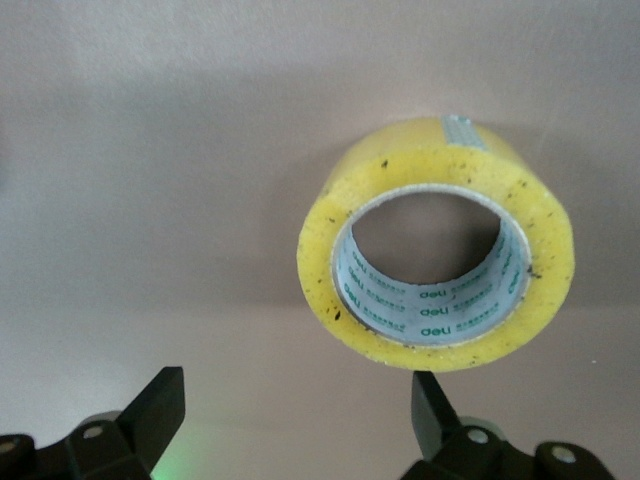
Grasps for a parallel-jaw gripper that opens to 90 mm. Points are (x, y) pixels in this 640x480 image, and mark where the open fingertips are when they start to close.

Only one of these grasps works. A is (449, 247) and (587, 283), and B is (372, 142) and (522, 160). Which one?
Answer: A

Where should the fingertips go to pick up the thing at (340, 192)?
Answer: [[293, 248], [371, 244]]

